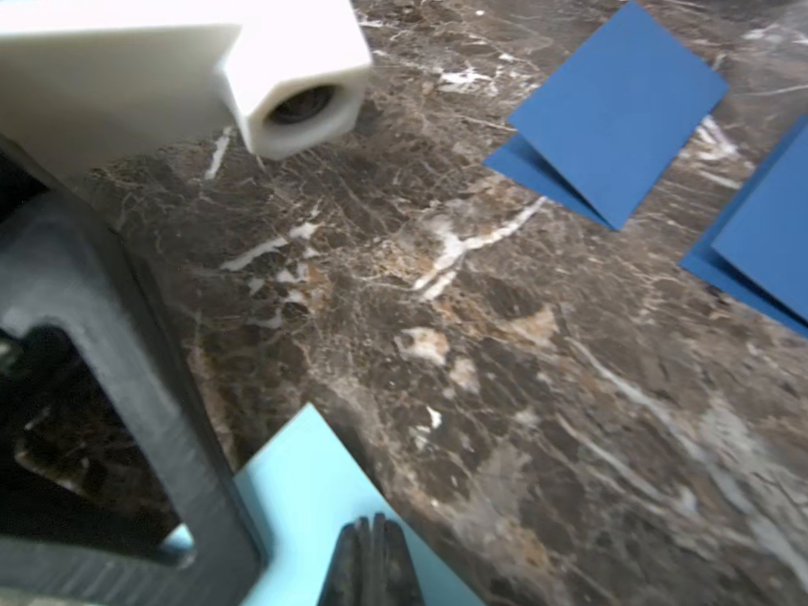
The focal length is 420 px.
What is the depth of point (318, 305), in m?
0.146
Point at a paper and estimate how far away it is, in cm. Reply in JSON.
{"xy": [609, 120], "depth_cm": 17.5}
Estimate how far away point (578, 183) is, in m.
0.159
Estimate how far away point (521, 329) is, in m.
0.136
